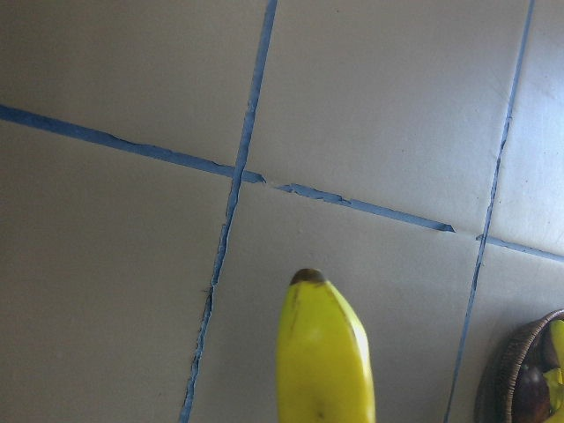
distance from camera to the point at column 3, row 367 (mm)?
In this image, the depth of the point at column 3, row 367 is roughly 294 millimeters.

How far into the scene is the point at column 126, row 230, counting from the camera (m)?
Looking through the camera, the point at column 126, row 230 is about 0.330 meters away.

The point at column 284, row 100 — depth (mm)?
Along the camera's viewing axis, the point at column 284, row 100 is 393 millimeters out.

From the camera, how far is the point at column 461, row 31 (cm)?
From the lens, the point at column 461, row 31 is about 51.6 centimeters away.

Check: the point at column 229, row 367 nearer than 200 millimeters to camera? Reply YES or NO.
NO.

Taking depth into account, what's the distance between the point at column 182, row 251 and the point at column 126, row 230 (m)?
The point at column 126, row 230 lies at a distance from the point at column 182, row 251 of about 0.051 meters.

